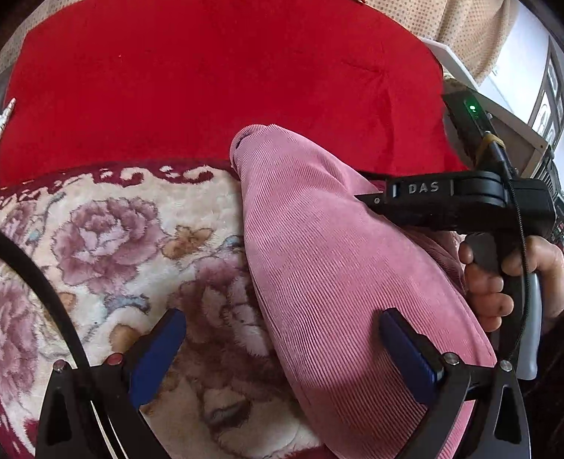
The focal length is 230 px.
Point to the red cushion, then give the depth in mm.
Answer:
[214, 80], 345 mm

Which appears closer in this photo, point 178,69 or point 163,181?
point 163,181

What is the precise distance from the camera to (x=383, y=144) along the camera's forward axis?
1.437ft

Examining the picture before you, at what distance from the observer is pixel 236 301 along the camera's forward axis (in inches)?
6.71

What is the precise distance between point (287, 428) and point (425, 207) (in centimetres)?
17.3

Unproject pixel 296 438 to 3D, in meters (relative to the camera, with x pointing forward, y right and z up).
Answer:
(0.102, 0.010, -0.136)

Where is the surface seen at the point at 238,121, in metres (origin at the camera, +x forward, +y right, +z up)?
(0.372, -0.078, 0.195)

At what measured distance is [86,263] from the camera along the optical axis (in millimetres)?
160

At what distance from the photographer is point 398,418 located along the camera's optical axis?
0.071 meters

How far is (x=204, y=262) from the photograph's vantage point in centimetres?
19.5

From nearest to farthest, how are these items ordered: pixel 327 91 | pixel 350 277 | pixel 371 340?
pixel 371 340
pixel 350 277
pixel 327 91

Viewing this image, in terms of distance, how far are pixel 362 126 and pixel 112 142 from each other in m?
0.492

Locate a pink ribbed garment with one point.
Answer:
(319, 271)

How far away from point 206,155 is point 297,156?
9.21 inches

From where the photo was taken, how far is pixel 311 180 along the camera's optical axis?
180mm

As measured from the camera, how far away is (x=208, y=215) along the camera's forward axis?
0.778 feet

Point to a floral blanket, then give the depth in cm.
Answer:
(106, 244), 18.2 cm

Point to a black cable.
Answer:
[39, 286]

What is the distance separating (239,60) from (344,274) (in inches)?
17.08

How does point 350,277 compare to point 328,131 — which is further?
point 328,131

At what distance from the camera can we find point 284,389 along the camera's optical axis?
0.127 meters
